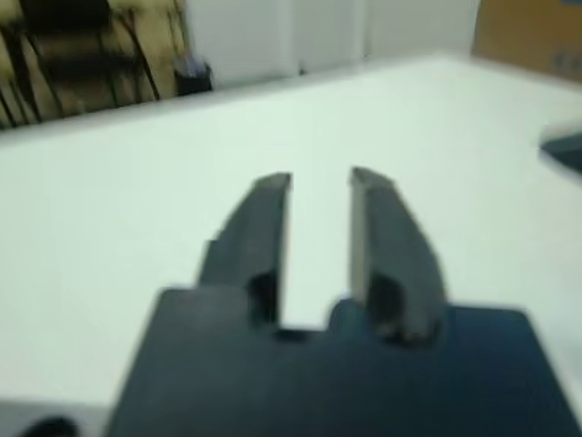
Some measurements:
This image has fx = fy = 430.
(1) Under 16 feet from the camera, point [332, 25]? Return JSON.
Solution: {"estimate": true}
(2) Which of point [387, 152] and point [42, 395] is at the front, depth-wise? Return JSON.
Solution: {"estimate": "point [42, 395]"}
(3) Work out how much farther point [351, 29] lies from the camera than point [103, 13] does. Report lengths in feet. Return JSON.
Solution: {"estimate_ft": 2.1}
